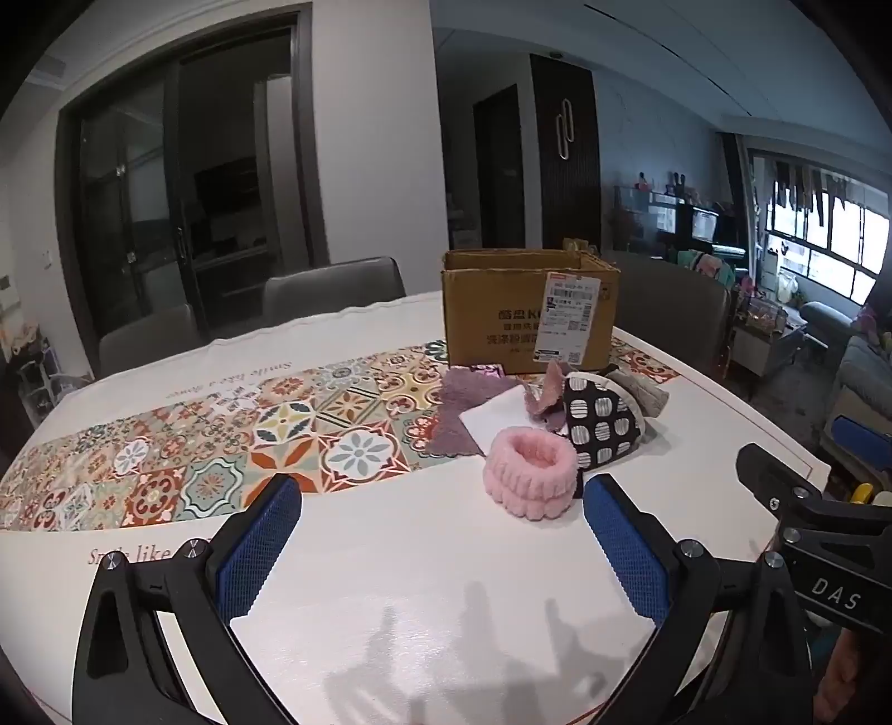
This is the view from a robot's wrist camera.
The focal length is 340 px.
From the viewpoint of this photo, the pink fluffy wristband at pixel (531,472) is 24.9 cm away.
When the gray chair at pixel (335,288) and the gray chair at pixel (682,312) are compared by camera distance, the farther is the gray chair at pixel (335,288).
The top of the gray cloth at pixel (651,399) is 8.6 cm above the table.
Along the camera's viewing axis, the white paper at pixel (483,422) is 36.7 cm out.
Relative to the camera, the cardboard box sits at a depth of 41.4 cm.
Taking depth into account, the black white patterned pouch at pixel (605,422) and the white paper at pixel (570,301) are 18.1 cm apart.
